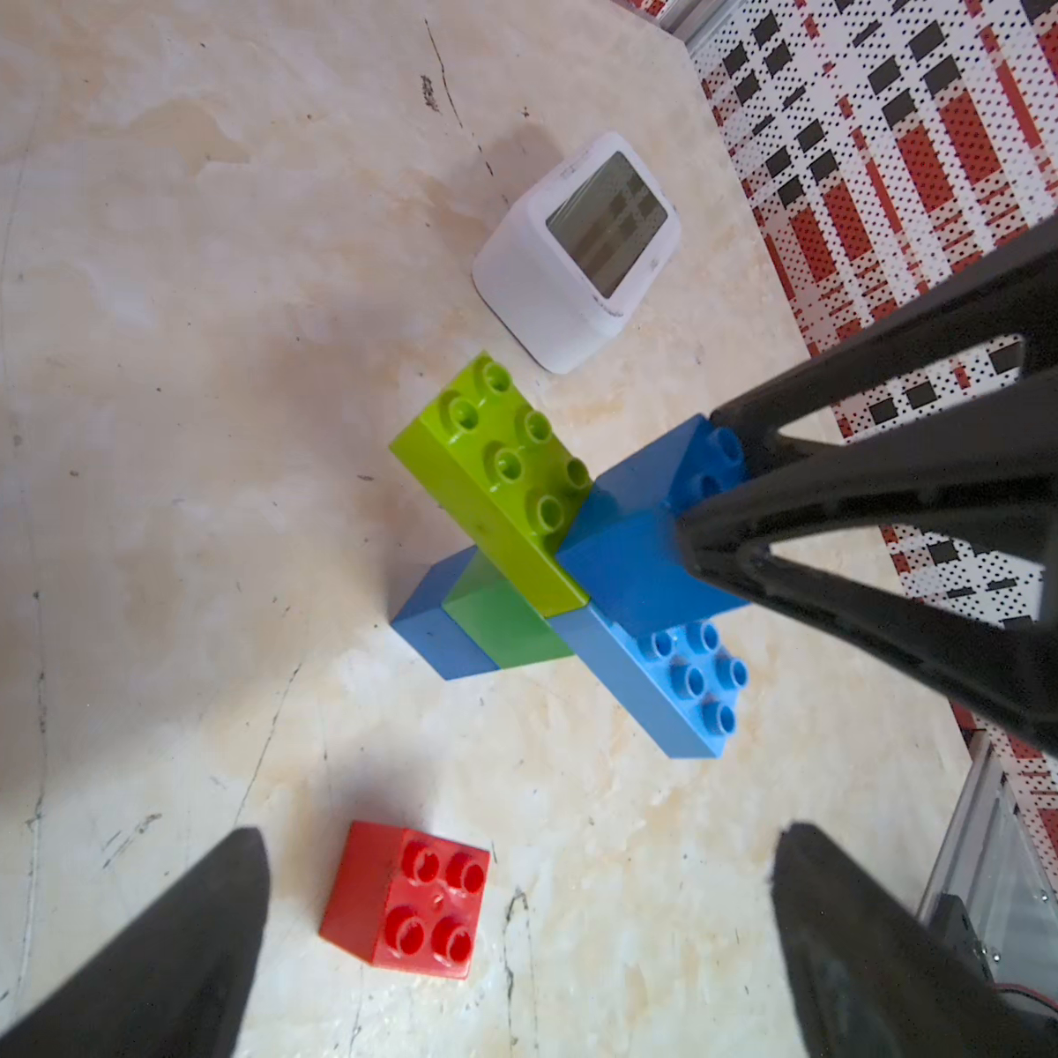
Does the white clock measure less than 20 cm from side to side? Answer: yes
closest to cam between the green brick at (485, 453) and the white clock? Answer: the green brick
